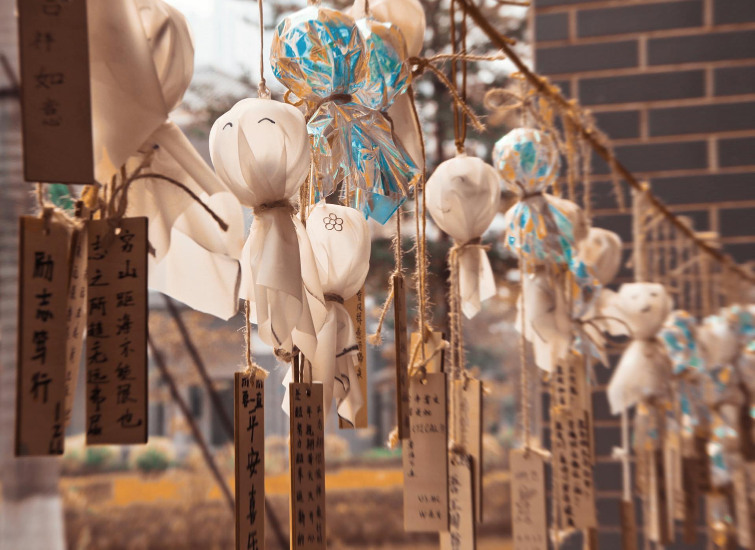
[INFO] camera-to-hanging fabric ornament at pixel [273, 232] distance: 832 mm
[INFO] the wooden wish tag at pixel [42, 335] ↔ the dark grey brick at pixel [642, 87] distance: 1723 mm
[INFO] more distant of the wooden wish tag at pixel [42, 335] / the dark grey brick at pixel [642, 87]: the dark grey brick
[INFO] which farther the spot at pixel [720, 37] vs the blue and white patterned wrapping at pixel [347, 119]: the spot at pixel [720, 37]
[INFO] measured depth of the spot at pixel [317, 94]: 902 mm
